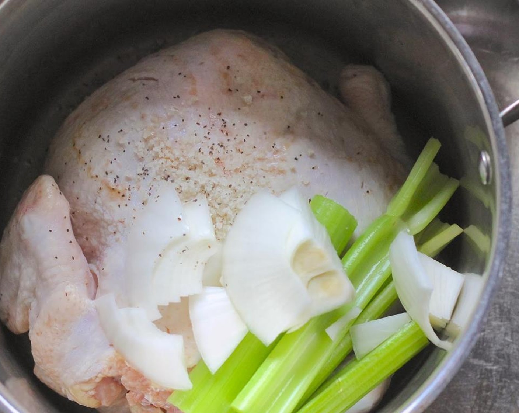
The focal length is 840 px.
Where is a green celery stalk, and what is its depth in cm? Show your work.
Pixel: (384, 300)
Opposite edges: (298, 406), (448, 224)
Apparent size = sqrt((448 - 298)^2 + (406 - 224)^2) = 236 px
True size ≈ 11.1 cm
Distance from the camera = focal length * true size / apparent size = 840 * 11.1 / 236 = 39.5 cm
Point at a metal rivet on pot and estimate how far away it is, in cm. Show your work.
Pixel: (485, 167)
Opposite edges: (483, 151), (486, 184)
Apparent size = sqrt((486 - 483)^2 + (184 - 151)^2) = 33 px
True size ≈ 1.5 cm
Distance from the camera = focal length * true size / apparent size = 840 * 1.5 / 33 = 38.2 cm
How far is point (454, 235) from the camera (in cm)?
40.5
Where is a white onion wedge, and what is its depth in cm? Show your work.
Pixel: (281, 266)
Opposite edges: (263, 191), (296, 326)
Apparent size = sqrt((296 - 263)^2 + (326 - 191)^2) = 139 px
True size ≈ 6.1 cm
Distance from the camera = focal length * true size / apparent size = 840 * 6.1 / 139 = 36.9 cm
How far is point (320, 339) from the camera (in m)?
0.378
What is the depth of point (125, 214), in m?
0.388
